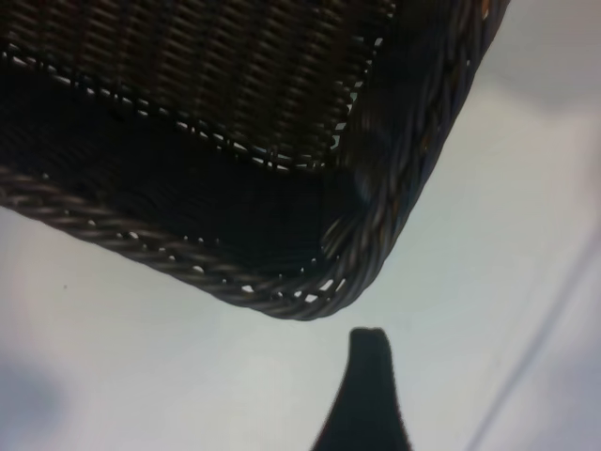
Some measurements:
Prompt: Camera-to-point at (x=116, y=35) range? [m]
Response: 0.271 m.

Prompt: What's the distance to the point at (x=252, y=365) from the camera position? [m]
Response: 0.309 m.

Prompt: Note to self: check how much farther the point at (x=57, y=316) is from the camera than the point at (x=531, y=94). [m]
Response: 0.041 m.

